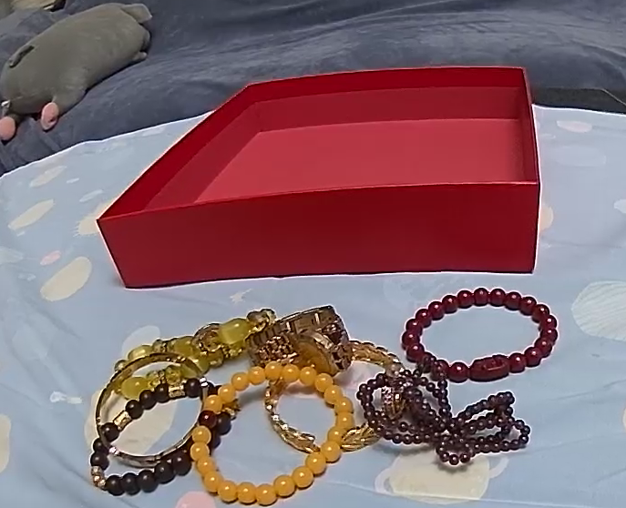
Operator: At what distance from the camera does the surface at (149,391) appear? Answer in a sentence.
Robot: Measured from the camera, the surface at (149,391) is 9.7 in away.
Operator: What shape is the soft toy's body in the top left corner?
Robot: It is a plump, rounded oblong.
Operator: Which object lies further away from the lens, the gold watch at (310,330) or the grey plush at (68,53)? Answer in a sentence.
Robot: Measured from the camera, the farther of the gold watch at (310,330) and the grey plush at (68,53) is the grey plush.
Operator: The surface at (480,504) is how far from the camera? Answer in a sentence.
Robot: The surface at (480,504) is at a depth of 6.4 in.
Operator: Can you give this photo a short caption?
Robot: Assorted jewellery beside an open box on a bed
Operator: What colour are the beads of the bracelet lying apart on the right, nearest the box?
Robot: Dark red
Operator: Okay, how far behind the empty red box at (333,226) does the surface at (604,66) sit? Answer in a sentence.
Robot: Behind the empty red box at (333,226), at a greater camera distance, sits the surface at (604,66), by 23.4 in.
